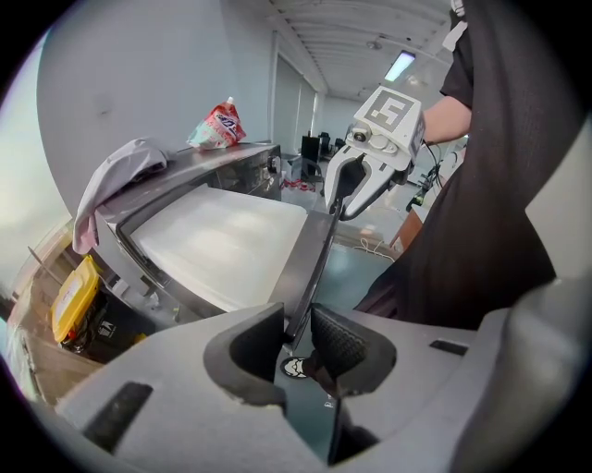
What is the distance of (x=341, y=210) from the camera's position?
0.201 metres

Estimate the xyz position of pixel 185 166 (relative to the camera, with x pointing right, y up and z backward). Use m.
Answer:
(-0.262, 0.165, -0.262)

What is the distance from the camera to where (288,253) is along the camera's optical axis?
15.7cm

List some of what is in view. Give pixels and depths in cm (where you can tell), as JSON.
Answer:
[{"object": "grey cloth", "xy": [116, 180]}, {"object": "detergent bag", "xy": [218, 124], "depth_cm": 40.1}, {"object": "grey lip", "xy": [313, 254], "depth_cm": 15.0}]

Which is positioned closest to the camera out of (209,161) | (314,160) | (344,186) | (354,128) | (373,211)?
(354,128)

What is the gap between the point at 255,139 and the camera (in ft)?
5.414

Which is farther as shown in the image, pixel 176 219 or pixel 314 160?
pixel 314 160

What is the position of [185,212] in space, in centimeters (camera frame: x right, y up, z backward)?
(-16.8, 3.5, -18.0)

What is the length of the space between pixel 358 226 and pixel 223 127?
6.154ft

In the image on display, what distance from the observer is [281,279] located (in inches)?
5.28

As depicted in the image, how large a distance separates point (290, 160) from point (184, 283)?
1.899 m

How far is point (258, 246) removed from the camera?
15.7 cm

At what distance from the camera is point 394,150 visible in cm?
14.7

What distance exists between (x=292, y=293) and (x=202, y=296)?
93mm

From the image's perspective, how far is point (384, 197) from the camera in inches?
115.34

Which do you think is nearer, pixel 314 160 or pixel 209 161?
pixel 209 161

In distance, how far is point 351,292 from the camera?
104.2cm

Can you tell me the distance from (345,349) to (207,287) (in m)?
0.132
